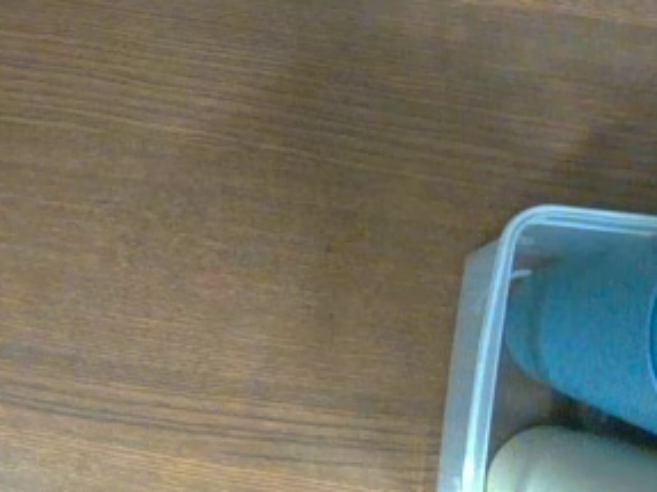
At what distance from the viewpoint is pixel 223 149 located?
0.424 m

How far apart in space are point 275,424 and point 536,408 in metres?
0.143

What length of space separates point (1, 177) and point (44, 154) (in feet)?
0.094

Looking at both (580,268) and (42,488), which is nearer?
(580,268)

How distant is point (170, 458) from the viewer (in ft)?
1.323

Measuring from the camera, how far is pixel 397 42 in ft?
1.446

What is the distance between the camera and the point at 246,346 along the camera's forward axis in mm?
414

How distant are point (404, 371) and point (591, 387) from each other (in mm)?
127

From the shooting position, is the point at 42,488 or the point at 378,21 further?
the point at 378,21

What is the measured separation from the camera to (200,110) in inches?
16.73

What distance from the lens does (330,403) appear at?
416 millimetres

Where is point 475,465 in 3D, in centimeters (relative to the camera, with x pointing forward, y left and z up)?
(34.6, -6.5, -10.0)

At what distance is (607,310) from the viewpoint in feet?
0.923

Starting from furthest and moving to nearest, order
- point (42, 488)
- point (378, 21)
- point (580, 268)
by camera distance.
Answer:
point (378, 21) → point (42, 488) → point (580, 268)

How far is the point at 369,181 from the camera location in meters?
0.431

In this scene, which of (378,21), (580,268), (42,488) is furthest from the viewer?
(378,21)

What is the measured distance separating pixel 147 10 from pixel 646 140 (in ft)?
0.964

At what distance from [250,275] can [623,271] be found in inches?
7.92

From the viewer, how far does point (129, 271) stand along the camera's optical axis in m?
0.411

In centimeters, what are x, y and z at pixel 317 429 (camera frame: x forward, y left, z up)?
(41.4, 0.7, -10.2)

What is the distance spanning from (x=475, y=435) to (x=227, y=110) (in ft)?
0.724

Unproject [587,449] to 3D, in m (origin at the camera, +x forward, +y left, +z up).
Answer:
(0.346, -0.114, -0.091)
